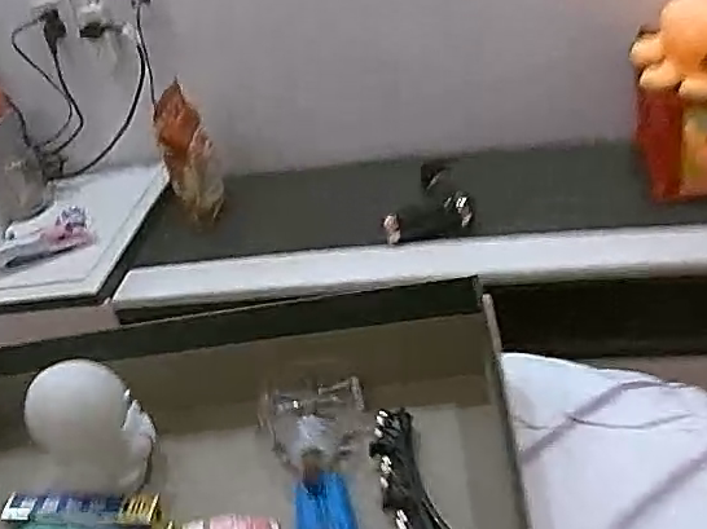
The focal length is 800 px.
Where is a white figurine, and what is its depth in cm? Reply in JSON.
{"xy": [84, 415], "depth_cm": 33.8}
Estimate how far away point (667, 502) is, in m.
0.288
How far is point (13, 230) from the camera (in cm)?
132.9
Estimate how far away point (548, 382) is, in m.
0.367
